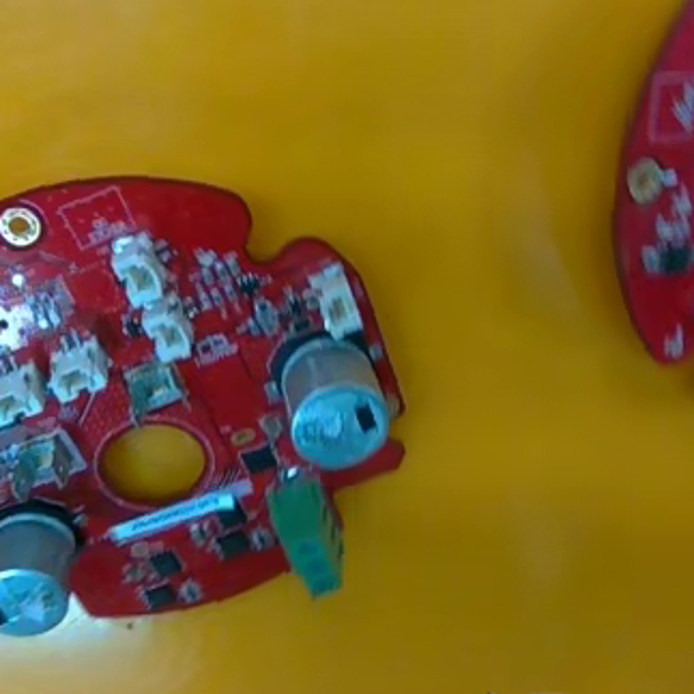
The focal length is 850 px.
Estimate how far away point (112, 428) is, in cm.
14.8
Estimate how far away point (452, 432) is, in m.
0.163
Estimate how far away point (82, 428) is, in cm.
14.7
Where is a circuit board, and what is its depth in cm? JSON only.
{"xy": [13, 355], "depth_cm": 13.9}
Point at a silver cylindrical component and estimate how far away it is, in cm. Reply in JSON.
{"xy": [331, 402], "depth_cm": 13.1}
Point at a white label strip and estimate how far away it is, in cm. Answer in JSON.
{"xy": [181, 512], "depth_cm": 15.8}
